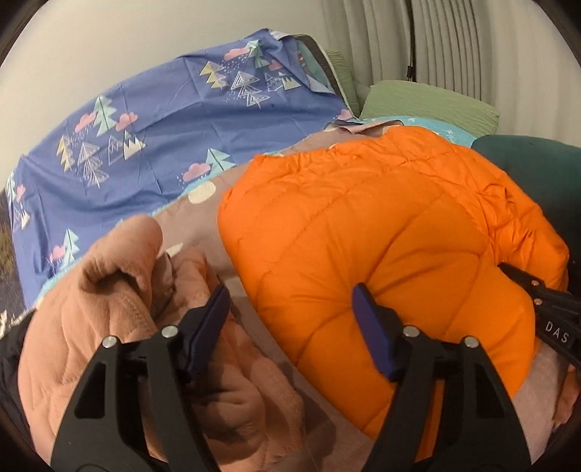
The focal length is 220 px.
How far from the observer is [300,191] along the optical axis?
186 mm

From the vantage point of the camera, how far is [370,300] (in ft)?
0.309

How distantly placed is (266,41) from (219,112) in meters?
0.363

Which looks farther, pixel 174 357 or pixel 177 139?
pixel 177 139

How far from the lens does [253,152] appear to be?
2.145 feet

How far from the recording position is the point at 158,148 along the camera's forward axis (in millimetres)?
561

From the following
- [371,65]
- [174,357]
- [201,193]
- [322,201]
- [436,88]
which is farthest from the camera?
[371,65]

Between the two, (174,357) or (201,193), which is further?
(201,193)

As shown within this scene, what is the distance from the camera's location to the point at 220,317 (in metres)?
0.096

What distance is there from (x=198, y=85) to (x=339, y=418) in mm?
828

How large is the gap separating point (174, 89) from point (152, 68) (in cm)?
14.1

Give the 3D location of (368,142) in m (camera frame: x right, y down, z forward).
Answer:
(0.088, -0.102, 0.230)

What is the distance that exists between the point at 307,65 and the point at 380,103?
12.92 inches

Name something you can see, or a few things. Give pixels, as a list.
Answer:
- folded orange puffer jacket (381, 232)
- peach fleece garment (109, 320)
- curtain (454, 40)

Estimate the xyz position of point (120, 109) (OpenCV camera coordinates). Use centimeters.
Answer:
(-54.4, -39.6, 47.8)

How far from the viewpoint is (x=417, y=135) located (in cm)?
19.5

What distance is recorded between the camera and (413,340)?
0.216 ft

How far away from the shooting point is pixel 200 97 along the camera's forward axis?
22.85 inches
